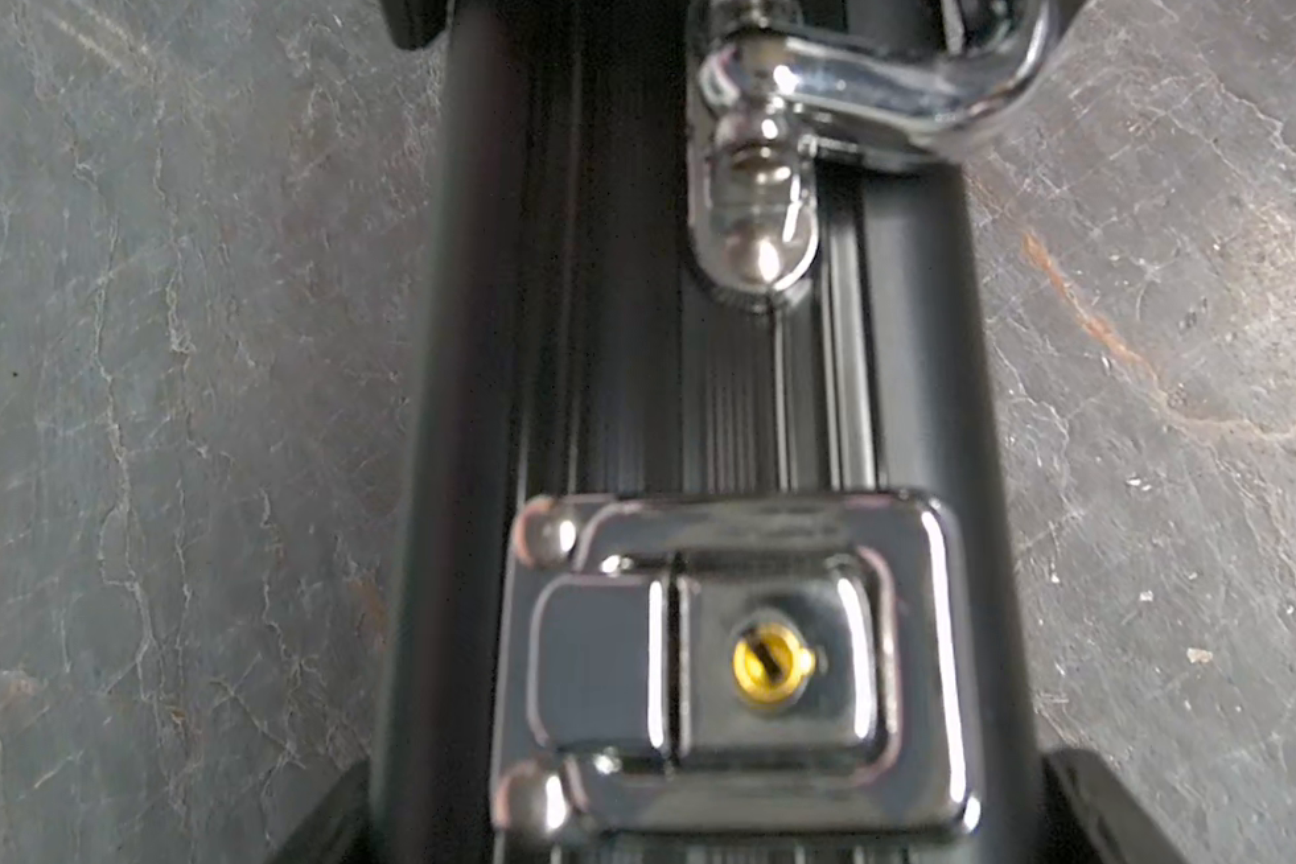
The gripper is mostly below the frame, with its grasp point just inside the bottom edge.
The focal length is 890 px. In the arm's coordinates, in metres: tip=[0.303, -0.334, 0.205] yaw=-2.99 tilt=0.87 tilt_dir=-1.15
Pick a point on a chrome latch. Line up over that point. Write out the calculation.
Chrome latch: at (739, 642)
Spot straight below the gripper: (723, 814)
Offset right in the image ≈ 0.010 m
Offset up in the image ≈ 0.016 m
Image right, in the arm's axes = (cos(yaw), sin(yaw)) = (cos(-2.99), sin(-2.99)) = (-0.989, -0.151)
Image up, in the arm's axes = (-sin(yaw), cos(yaw)) = (0.151, -0.989)
Move = offset right * image right + offset up * image up = 0.010 * (-0.989, -0.151) + 0.016 * (0.151, -0.989) = (-0.007, -0.017) m
Goal = tip + move = (0.303, -0.334) + (-0.007, -0.017) = (0.296, -0.351) m
Distance to move = sqrt((-0.007)^2 + (-0.017)^2) = 0.018 m
Already lined up (within 0.02 m)? 0.018 < 0.02, so yes
